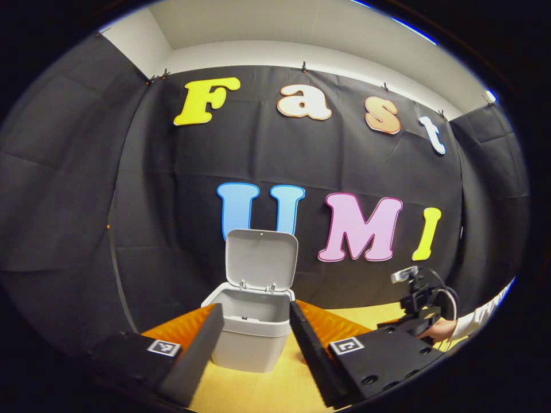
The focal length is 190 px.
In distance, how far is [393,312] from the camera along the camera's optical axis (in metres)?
0.657

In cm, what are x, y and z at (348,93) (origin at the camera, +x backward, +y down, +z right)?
(-68.6, -62.8, 37.5)

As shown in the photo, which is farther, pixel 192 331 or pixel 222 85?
pixel 222 85

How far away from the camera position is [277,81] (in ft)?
2.241

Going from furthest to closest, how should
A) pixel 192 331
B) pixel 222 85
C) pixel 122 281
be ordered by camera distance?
pixel 222 85
pixel 122 281
pixel 192 331

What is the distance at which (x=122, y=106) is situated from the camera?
470 millimetres

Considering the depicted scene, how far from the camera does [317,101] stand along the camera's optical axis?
0.691 meters

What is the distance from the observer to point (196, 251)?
70.8cm

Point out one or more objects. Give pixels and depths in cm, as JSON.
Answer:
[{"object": "garbage bin", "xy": [249, 332], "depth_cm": 29.7}]

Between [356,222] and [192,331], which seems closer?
[192,331]

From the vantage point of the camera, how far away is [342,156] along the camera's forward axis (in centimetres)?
69.6

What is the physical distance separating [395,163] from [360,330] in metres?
0.838

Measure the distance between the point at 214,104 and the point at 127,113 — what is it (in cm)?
41.5

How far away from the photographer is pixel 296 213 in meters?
0.701

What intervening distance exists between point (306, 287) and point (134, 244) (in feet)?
2.588

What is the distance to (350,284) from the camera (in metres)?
0.725

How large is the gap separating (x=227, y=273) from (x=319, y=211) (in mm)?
427

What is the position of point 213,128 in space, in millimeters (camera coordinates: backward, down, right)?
(-682, -378, -255)
